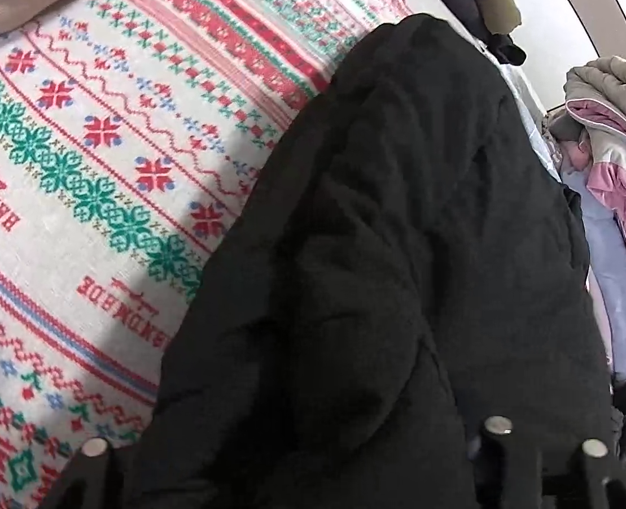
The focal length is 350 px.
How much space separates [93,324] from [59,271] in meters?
0.020

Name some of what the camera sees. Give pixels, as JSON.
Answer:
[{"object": "black padded jacket", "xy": [415, 234]}]

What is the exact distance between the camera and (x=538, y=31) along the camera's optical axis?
1356 millimetres

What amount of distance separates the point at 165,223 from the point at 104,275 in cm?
2.9

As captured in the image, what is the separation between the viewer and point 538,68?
147.9cm

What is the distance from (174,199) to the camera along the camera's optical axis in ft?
0.389

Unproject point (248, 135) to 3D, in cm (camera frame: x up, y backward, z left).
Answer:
(5.3, -14.7, 2.9)

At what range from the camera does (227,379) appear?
7.6 centimetres

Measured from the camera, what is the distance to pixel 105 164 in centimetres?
10.3

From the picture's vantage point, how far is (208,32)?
0.144m

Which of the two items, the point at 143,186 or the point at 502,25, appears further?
the point at 502,25

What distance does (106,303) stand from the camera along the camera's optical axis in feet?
0.311

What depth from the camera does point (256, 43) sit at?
16.4cm

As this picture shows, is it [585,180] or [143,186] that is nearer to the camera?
[143,186]

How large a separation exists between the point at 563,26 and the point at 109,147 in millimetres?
2241

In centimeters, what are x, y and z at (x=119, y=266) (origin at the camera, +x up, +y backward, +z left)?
(-0.3, -10.1, 6.3)

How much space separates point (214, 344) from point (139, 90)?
0.344 ft

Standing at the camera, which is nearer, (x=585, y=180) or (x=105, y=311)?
(x=105, y=311)
